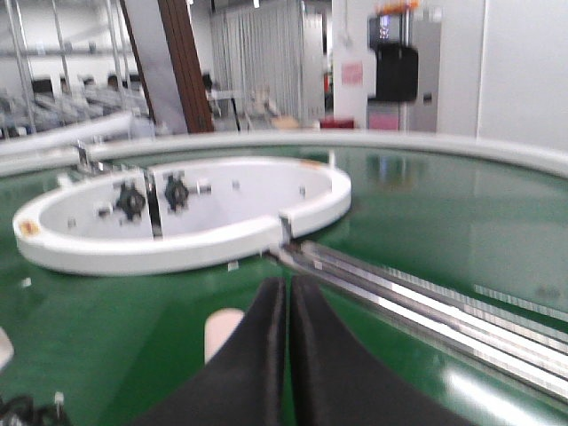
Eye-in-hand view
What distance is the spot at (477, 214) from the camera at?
It's 0.793 m away.
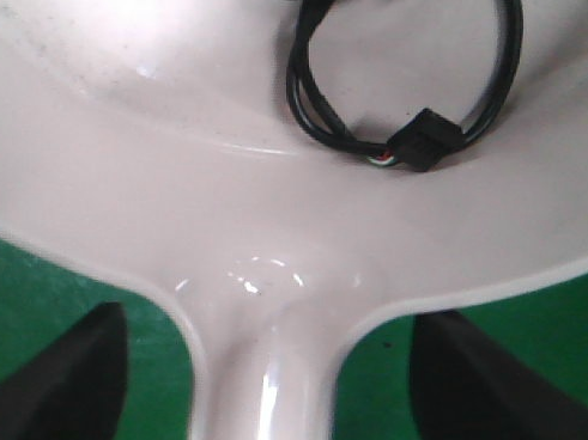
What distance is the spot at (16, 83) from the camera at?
It's 0.145 m away.
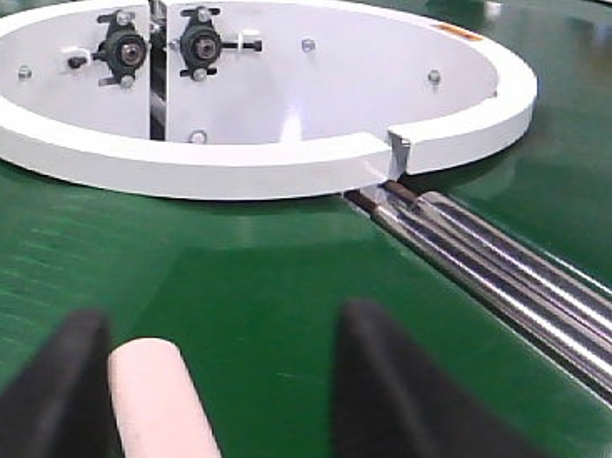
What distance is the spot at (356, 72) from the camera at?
It's 1.158 m away.
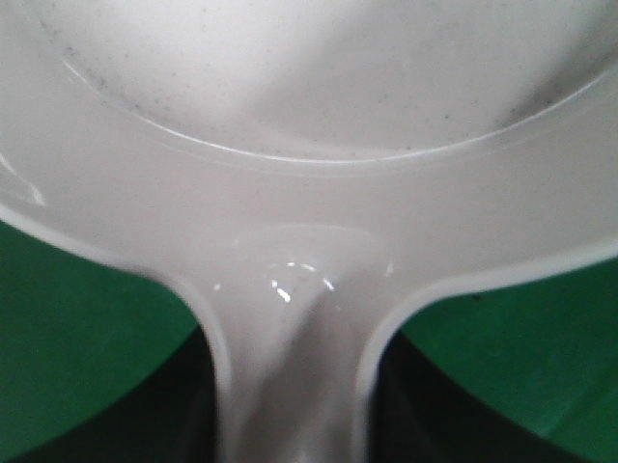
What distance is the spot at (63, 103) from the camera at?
It's 0.127 m away.
